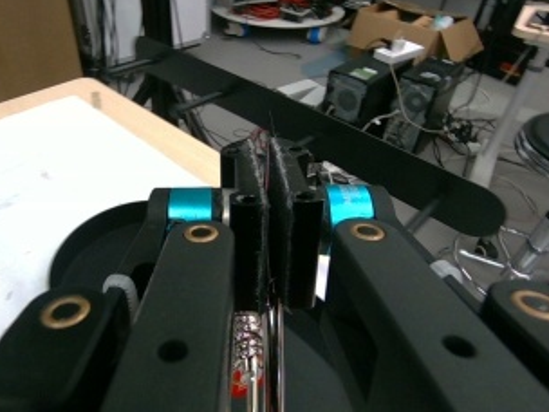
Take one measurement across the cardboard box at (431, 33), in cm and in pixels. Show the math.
Real size ≈ 72.4 cm
Edge pixels: (354, 22), (479, 41)
Apparent size = sqrt((479 - 354)^2 + (41 - 22)^2) = 126 px
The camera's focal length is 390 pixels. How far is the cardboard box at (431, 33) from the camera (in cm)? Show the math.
Distance from the camera = focal length * real size / apparent size = 390 * 72.4 / 126 = 224.1 cm
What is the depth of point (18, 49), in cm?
170.7
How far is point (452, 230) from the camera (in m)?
1.35
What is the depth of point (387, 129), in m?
1.61
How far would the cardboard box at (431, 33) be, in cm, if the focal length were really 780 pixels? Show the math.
Distance from the camera = focal length * real size / apparent size = 780 * 72.4 / 126 = 448.2 cm
